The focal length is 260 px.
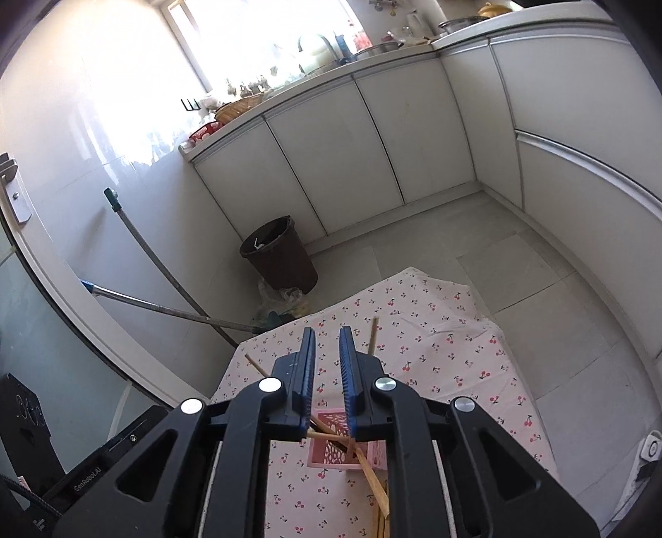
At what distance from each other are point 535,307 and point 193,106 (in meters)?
1.809

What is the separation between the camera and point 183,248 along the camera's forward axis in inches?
32.16

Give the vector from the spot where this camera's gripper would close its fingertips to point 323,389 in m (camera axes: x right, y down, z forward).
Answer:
(-0.006, 0.162, 0.280)

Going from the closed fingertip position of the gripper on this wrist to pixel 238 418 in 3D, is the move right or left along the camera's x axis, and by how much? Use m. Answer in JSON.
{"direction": "left", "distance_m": 0.025}

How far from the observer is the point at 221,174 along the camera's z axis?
1.023 meters

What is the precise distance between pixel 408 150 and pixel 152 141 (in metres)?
1.076

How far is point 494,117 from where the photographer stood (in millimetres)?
625

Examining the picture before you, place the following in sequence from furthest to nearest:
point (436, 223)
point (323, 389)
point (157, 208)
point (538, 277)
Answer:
point (436, 223) > point (157, 208) > point (538, 277) > point (323, 389)

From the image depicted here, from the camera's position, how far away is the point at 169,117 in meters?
0.871

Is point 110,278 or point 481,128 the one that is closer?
point 110,278

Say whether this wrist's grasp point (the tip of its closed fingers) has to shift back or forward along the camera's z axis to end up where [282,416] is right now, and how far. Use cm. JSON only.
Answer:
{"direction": "back", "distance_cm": 6.2}

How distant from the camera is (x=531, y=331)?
517 millimetres

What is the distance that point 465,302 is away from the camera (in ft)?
1.504

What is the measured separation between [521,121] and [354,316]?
0.766 meters

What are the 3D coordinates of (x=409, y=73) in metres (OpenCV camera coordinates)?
(0.337, -0.814, 0.760)

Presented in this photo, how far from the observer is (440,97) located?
81.0 centimetres

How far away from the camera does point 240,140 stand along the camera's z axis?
0.935m

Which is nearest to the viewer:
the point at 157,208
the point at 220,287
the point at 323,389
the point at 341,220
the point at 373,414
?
the point at 373,414

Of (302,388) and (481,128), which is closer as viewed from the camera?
(302,388)

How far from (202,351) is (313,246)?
0.744 meters

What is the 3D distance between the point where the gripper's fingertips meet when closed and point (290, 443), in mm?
340

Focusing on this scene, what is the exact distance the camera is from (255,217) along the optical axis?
1157 millimetres

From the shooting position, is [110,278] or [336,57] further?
[336,57]

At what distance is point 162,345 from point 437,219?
1189 mm

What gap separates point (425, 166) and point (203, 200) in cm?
100.8

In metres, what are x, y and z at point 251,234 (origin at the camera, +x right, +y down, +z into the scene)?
(-0.336, -0.175, 1.108)

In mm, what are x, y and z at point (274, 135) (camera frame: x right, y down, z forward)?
(-216, -571, 931)
